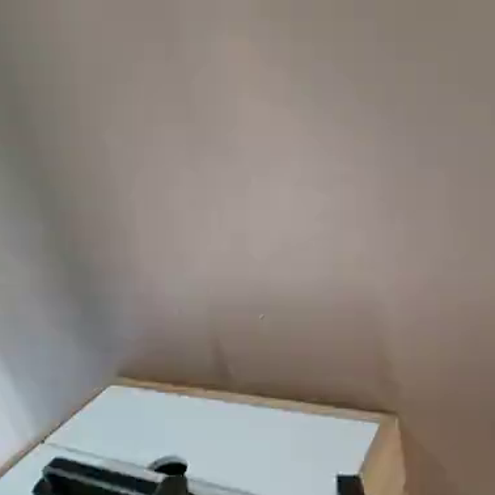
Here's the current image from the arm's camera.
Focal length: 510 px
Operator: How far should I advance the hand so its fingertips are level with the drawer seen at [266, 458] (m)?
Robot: 0.254
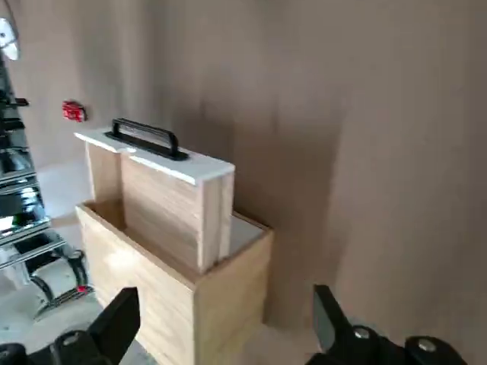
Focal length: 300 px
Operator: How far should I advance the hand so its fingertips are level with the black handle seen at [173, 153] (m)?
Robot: 0.289
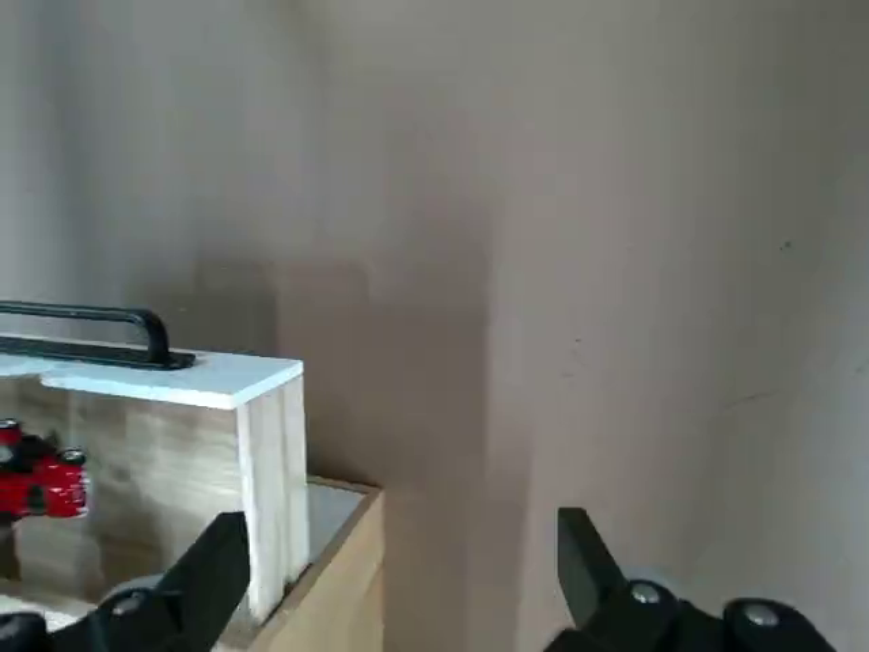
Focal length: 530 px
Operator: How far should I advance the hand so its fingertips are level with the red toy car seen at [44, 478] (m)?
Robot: 0.215
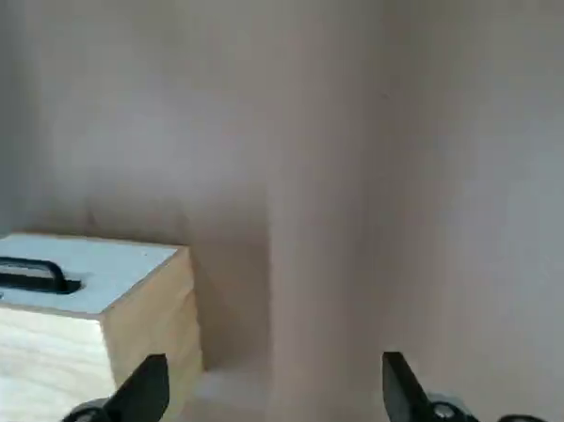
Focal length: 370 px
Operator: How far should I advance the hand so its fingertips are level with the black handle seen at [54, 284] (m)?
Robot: 0.295
